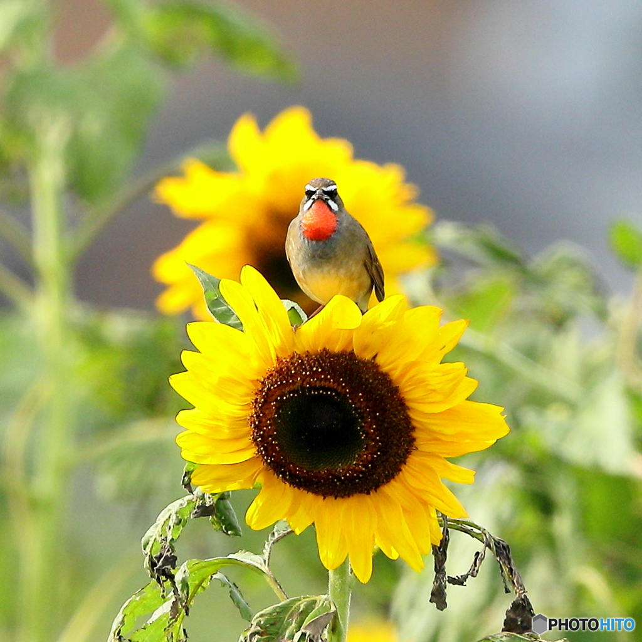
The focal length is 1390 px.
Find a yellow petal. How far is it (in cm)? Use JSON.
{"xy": [269, 311], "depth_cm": 89.3}
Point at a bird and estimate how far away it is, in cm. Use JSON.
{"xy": [331, 249], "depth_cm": 95.0}
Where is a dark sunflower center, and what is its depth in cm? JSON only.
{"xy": [331, 424], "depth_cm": 91.3}
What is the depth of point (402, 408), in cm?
90.8
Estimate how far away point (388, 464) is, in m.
0.91
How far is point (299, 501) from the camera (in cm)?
91.6
